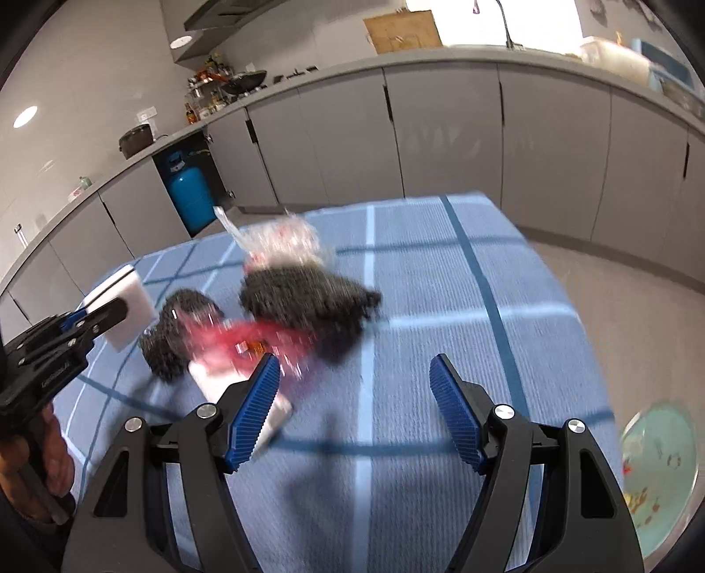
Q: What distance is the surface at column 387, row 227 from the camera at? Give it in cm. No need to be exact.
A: It's about 32 cm away.
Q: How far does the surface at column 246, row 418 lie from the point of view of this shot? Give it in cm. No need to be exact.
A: I'd estimate 8 cm.
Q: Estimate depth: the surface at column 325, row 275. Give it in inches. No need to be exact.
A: The surface at column 325, row 275 sits about 8 in away.
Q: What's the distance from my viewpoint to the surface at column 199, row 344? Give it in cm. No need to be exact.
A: The surface at column 199, row 344 sits about 18 cm away.
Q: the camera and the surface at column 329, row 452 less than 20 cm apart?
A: yes
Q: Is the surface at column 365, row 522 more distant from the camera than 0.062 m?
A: yes
